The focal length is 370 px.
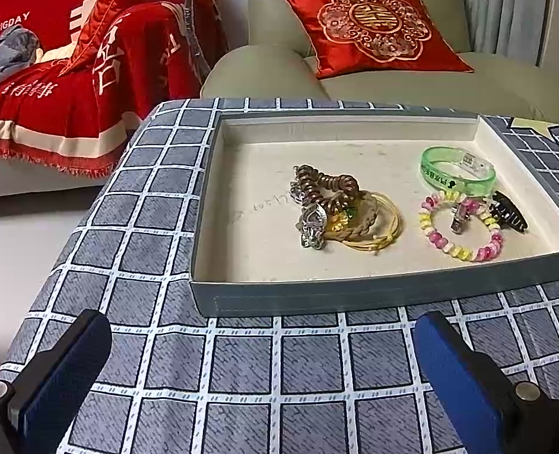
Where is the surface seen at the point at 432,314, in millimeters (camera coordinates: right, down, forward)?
(48, 28, 106)

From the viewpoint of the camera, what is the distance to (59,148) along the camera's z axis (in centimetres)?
83.9

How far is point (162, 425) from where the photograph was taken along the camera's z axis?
167 millimetres

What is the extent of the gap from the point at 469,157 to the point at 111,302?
0.333 metres

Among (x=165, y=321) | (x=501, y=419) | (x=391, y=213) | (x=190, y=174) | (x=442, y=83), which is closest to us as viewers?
(x=501, y=419)

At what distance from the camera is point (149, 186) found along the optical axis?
0.309 metres

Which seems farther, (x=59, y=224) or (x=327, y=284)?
(x=59, y=224)

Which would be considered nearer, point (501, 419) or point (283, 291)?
point (501, 419)

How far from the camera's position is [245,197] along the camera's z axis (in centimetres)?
30.0

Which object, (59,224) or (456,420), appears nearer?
(456,420)

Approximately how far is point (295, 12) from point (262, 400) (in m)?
1.048

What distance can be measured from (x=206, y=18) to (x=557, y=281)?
132.0cm

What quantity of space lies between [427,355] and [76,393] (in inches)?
3.95

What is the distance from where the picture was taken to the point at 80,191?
1217mm

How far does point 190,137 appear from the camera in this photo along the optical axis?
0.380 metres

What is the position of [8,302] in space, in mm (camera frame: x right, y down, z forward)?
(-804, 239, 857)

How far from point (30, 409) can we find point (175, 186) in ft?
0.879

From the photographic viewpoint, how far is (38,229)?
3.504ft

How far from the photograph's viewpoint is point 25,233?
3.447 ft

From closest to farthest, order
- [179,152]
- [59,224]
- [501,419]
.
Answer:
1. [501,419]
2. [179,152]
3. [59,224]

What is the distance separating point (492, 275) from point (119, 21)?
867mm

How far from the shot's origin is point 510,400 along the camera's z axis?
65 millimetres

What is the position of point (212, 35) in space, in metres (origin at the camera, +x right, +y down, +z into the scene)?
(-0.241, -0.699, 1.190)
